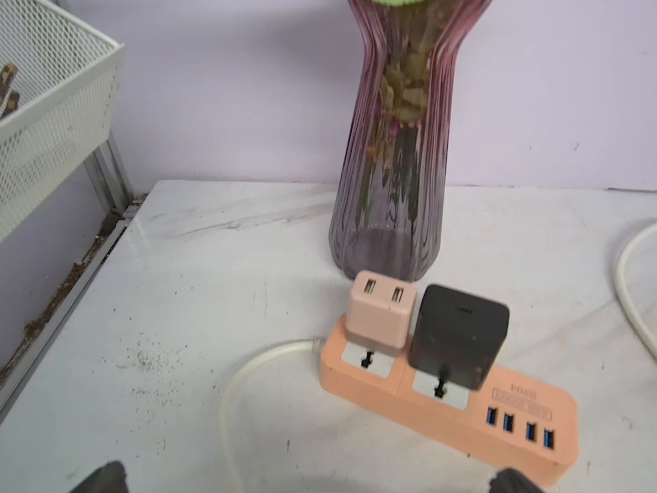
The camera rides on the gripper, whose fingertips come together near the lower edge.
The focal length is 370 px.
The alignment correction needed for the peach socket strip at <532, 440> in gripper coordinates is 0.128 meters right and 0.089 meters down.
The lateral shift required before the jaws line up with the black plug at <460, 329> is 0.082 meters right.
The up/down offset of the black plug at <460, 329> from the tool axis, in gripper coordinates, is 0.030 meters down.
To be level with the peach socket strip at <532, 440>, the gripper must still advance 0.091 meters.
